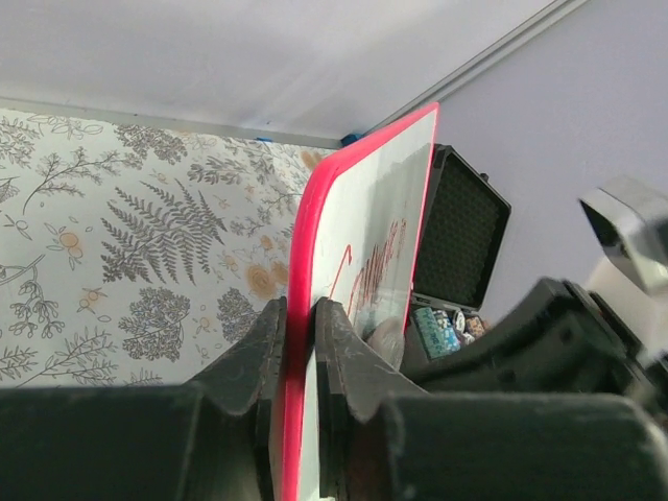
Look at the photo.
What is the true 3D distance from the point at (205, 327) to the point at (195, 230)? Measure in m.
0.096
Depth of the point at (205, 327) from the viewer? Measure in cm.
36.7
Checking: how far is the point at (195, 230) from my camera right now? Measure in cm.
41.2
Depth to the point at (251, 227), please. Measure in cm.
48.7
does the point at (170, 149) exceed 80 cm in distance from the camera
No
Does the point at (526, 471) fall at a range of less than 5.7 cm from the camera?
Yes
